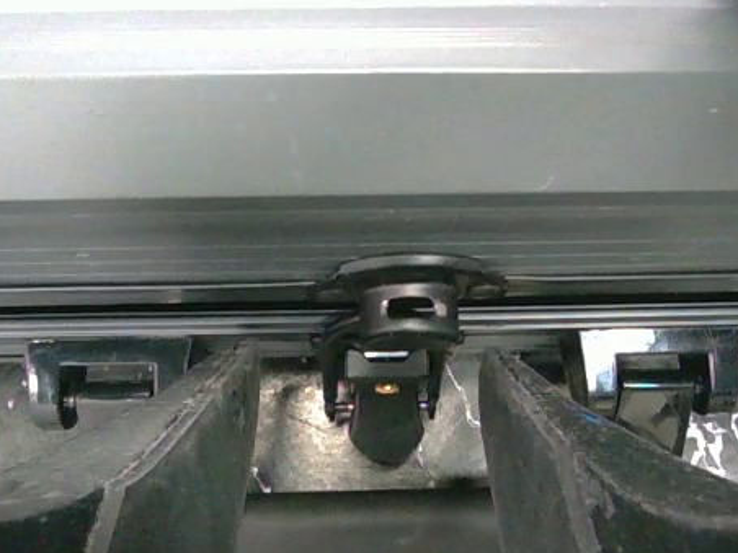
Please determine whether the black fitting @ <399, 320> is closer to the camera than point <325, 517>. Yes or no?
Yes
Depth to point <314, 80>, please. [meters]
The depth is 0.084m.
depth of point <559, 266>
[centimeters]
About 11.3cm.
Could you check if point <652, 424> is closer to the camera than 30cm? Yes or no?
Yes
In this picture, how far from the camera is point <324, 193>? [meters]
I'd say 0.088m.
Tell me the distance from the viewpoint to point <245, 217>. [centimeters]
Depth: 9.3cm.
